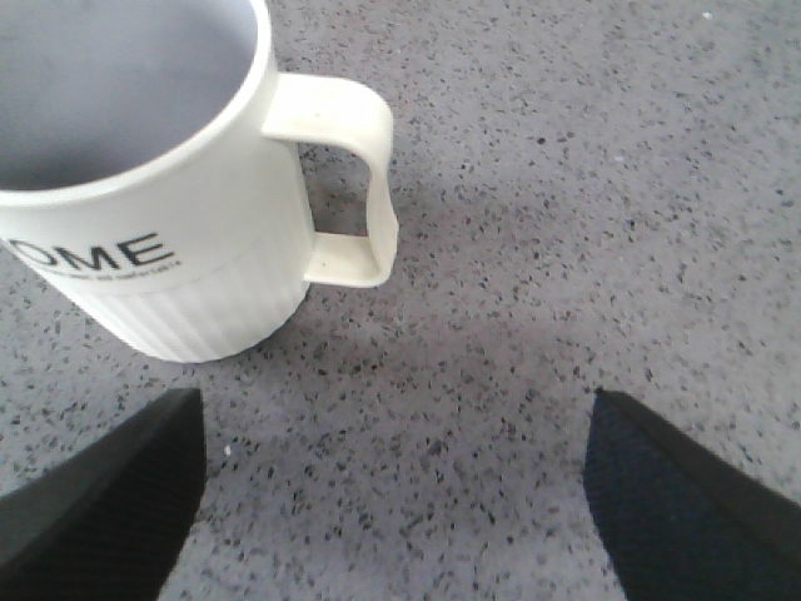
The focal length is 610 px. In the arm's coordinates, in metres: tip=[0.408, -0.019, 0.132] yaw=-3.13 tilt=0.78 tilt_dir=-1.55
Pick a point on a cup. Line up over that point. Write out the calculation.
Cup: at (164, 238)
Where the gripper would land: (417, 495)
Error right in the image: about -0.052 m
Error up in the image: about 0.047 m
Image right, in the arm's axes = (cos(yaw), sin(yaw)) = (cos(-3.13), sin(-3.13)) = (-1.000, -0.012)
Image up, in the arm's axes = (-sin(yaw), cos(yaw)) = (0.012, -1.000)
Move = error right * image right + error up * image up = -0.052 * (-1.000, -0.012) + 0.047 * (0.012, -1.000) = (0.053, -0.046) m
Goal = tip + move = (0.408, -0.019) + (0.053, -0.046) = (0.461, -0.065) m
Distance to move = sqrt(0.053^2 + (-0.046)^2) = 0.070 m
Lined up before moving (within 0.02 m)? 0.070 >= 0.02, so no
